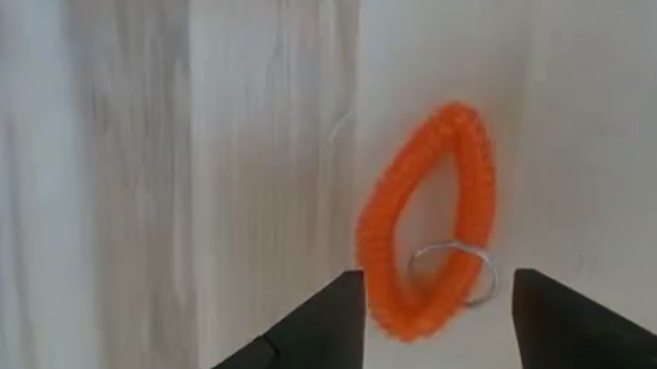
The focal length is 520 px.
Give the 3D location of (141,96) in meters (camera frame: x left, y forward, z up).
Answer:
(0.048, 0.143, 0.023)

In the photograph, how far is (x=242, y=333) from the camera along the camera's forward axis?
5.95 inches

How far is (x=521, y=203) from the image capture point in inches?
5.25

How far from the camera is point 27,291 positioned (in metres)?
0.16

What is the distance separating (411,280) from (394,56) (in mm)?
60

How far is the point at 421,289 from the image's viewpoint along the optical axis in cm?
14.0

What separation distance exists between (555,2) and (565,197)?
0.05 m

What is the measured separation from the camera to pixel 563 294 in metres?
0.09

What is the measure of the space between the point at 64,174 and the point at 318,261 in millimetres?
72

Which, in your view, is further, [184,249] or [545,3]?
[184,249]

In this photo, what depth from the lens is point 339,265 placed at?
144mm

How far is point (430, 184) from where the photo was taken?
0.14 metres

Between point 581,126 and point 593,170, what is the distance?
0.01 metres

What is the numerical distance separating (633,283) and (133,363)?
0.475 ft

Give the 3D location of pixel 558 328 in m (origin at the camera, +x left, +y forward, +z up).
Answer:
(-0.036, 0.077, -0.023)

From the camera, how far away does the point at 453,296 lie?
0.450ft

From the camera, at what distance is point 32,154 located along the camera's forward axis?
0.15 meters

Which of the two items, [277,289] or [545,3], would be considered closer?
[545,3]

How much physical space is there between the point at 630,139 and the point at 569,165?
17mm

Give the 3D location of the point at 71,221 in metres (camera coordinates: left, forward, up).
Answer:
(0.070, 0.152, -0.010)
